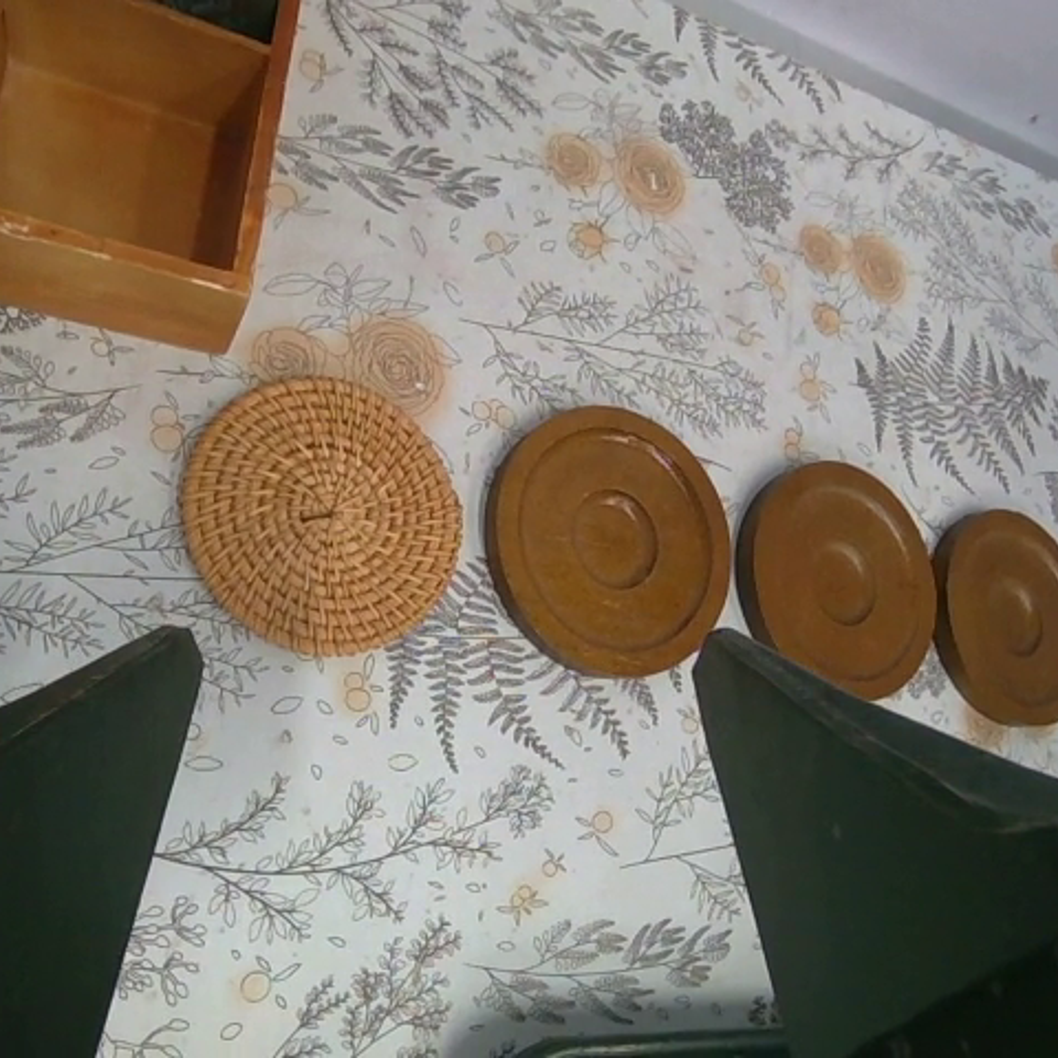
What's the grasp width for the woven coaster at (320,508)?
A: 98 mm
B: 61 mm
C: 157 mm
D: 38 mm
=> A
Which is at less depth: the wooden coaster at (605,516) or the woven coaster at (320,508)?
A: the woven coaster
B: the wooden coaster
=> A
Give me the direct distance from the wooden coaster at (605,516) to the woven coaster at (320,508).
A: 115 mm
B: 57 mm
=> A
